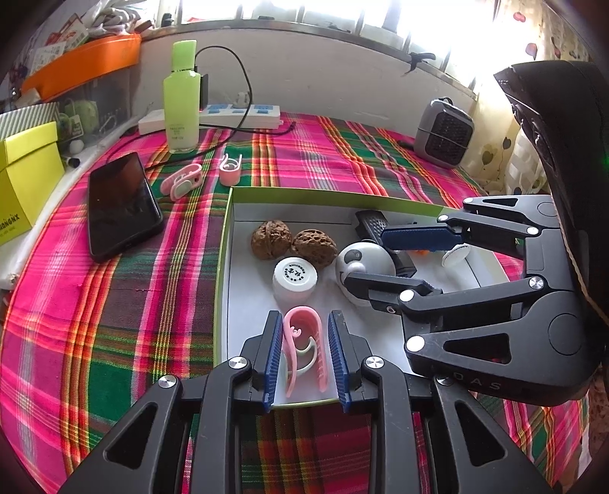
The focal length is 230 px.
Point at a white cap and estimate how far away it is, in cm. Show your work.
Location: (295, 276)
Edge pixels: (289, 301), (299, 257)
Size in pixels = √((299 - 289)² + (301 - 257)²) = 45 px
Physical size ≈ 2.8 cm
Distance = focal length × physical size / size in pixels = 230 × 2.8 / 45 = 14.3 cm
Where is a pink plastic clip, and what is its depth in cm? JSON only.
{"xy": [187, 179], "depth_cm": 19.5}
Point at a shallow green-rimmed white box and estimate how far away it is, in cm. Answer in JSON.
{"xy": [244, 282], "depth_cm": 15.3}
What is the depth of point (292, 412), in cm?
10.8
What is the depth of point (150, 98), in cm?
36.8
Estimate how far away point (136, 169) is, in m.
0.198
